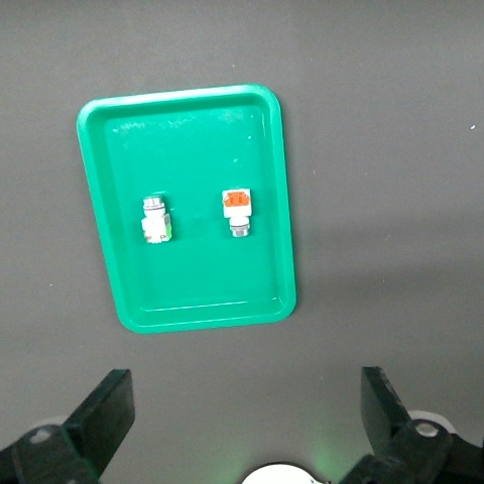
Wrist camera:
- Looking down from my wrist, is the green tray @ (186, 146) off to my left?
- yep
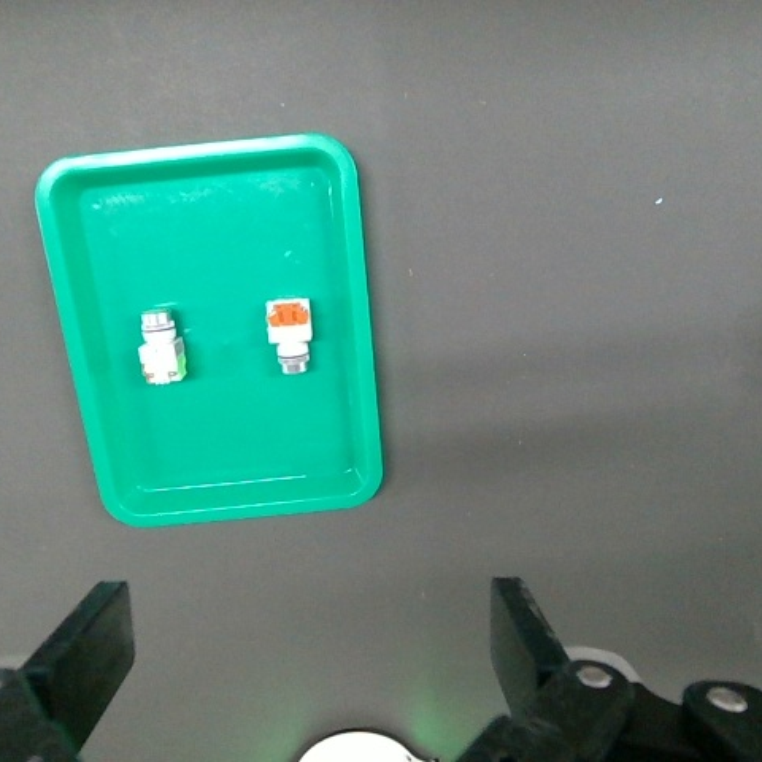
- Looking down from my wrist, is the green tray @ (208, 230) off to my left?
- yep
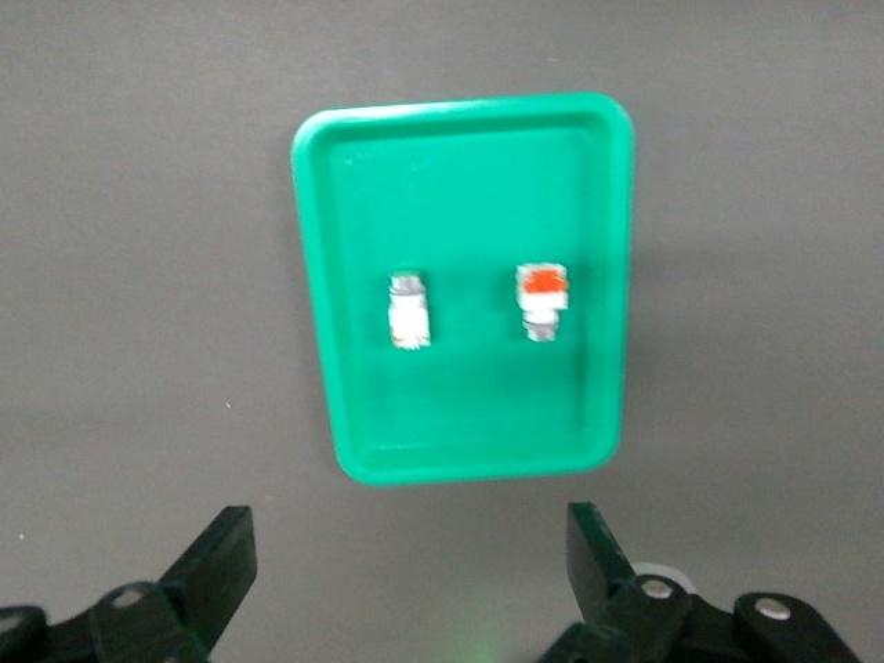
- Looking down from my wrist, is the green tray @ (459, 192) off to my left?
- nope
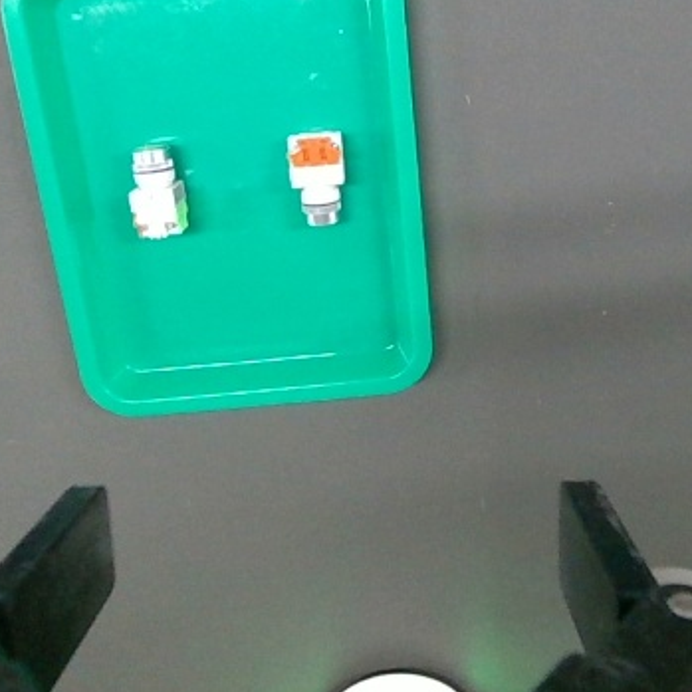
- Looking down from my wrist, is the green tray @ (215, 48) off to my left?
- yep
